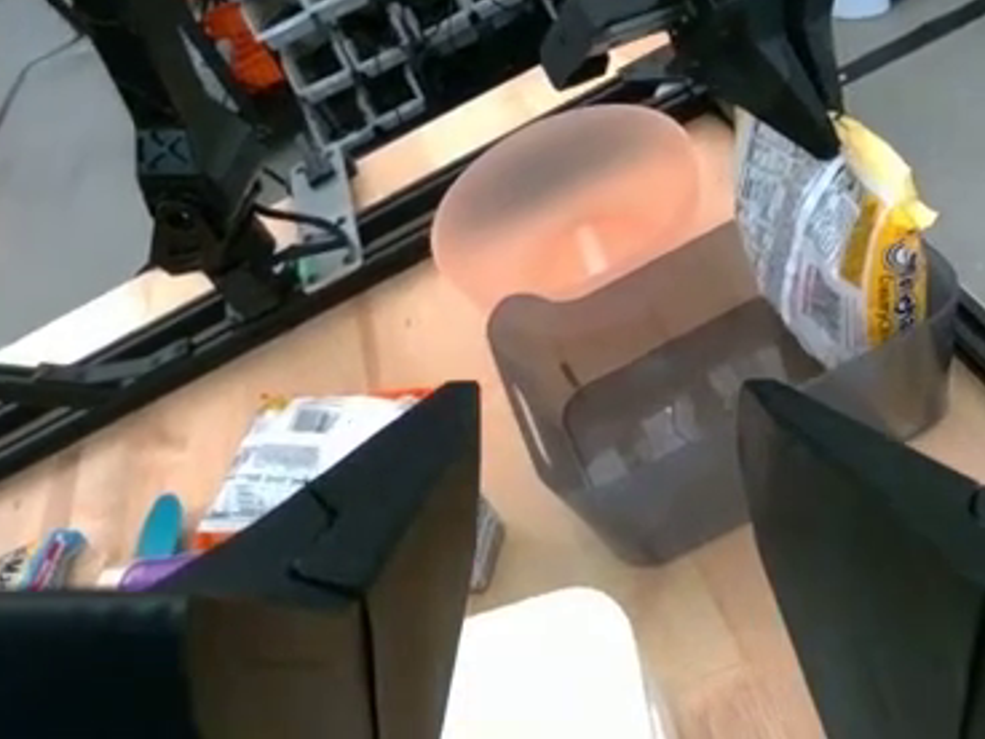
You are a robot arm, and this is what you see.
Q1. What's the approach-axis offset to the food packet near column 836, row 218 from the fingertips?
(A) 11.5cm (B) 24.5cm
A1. (B) 24.5cm

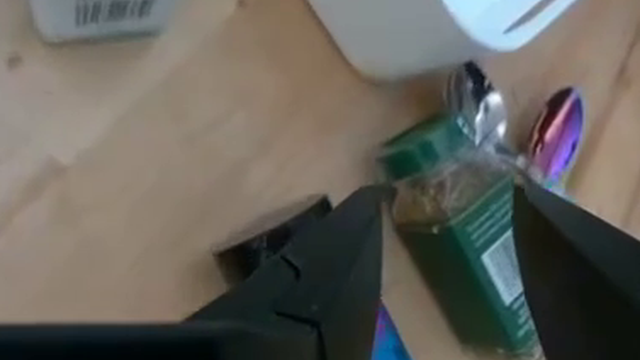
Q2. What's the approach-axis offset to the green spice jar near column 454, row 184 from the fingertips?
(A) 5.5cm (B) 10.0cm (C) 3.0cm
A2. (B) 10.0cm

